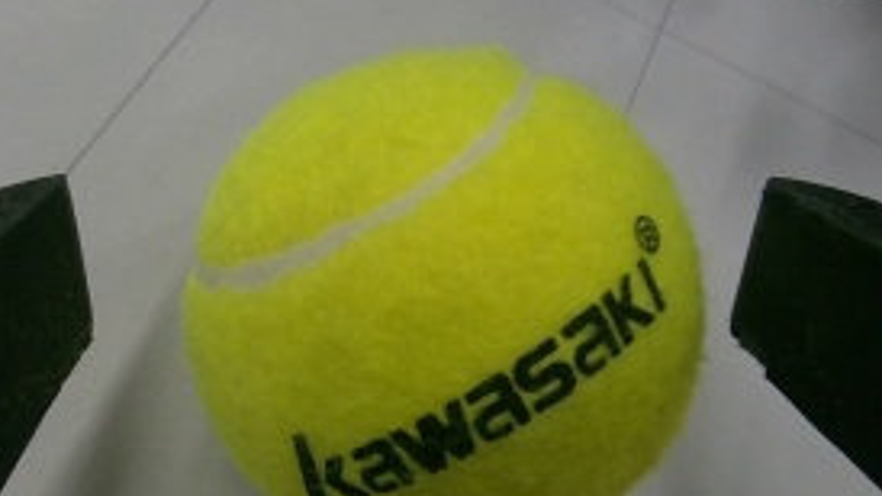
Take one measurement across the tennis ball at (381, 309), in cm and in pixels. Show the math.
Physical span ~ 5.7 cm
Edge pixels: (185, 309), (700, 309)
Span in the image = 700 - 185 = 515 px
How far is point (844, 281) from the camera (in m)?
0.074
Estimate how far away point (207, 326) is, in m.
0.077
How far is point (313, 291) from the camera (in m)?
0.068
